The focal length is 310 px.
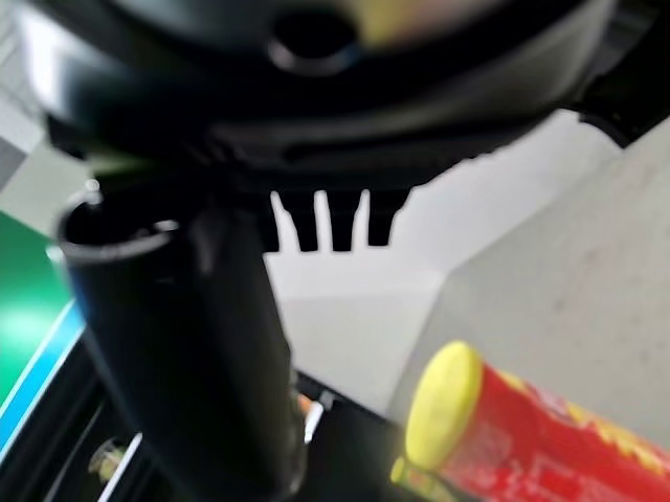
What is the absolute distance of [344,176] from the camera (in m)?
0.063

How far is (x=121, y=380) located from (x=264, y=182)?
0.048 metres

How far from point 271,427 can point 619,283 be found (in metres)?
0.464

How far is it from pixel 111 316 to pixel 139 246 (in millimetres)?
14

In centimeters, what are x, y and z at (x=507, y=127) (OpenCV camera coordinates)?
(3.0, -2.3, 5.5)

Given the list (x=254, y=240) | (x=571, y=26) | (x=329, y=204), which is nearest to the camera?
(x=571, y=26)

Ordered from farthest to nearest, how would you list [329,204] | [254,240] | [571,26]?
1. [329,204]
2. [254,240]
3. [571,26]

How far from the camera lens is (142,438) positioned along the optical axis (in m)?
0.071

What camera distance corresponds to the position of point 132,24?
0.138 ft

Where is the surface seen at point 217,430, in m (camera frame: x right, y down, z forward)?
(-0.026, 0.037, 0.070)

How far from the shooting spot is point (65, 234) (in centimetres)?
5.5

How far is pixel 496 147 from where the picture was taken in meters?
0.059

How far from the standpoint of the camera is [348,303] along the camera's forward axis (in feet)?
3.122

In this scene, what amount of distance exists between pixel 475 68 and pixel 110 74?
0.053 m

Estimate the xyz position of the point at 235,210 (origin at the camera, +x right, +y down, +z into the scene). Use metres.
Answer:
(-0.020, -0.010, 0.064)

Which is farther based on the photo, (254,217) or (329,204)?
(329,204)

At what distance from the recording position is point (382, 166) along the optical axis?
2.37 inches

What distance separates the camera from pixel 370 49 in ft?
0.145

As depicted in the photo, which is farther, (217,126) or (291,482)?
(291,482)

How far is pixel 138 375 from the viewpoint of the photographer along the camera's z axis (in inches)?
2.43

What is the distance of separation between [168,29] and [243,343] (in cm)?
5.4

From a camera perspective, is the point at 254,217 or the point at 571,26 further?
the point at 254,217

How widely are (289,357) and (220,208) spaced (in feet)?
0.141
